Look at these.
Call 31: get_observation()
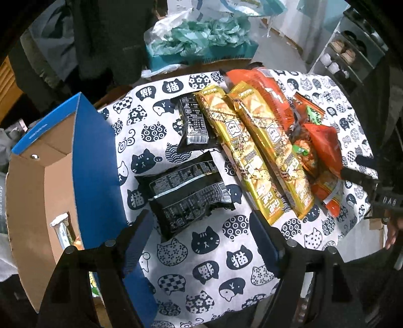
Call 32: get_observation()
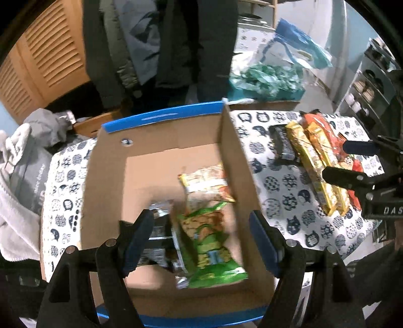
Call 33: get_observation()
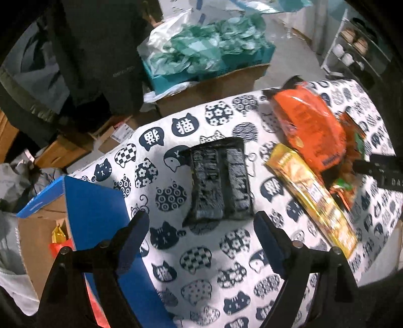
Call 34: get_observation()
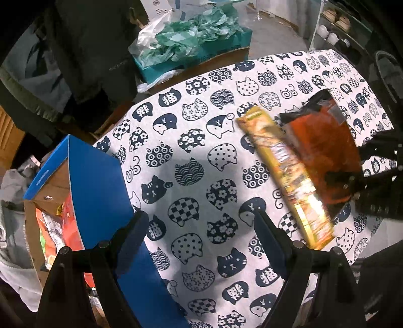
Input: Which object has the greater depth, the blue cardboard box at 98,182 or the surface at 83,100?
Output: The surface at 83,100
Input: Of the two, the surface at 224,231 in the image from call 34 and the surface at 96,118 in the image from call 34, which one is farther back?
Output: The surface at 96,118 in the image from call 34
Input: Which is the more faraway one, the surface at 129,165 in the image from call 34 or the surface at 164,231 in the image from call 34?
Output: The surface at 129,165 in the image from call 34
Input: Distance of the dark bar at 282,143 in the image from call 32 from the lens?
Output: 0.292 m
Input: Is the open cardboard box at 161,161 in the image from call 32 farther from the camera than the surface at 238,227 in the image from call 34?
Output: Yes
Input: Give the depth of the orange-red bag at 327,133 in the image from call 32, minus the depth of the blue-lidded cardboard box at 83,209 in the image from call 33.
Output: 0.145 m
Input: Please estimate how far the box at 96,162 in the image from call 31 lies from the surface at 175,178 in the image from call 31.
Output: 0.101 m
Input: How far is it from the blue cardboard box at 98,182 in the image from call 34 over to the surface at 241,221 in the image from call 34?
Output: 0.186 m
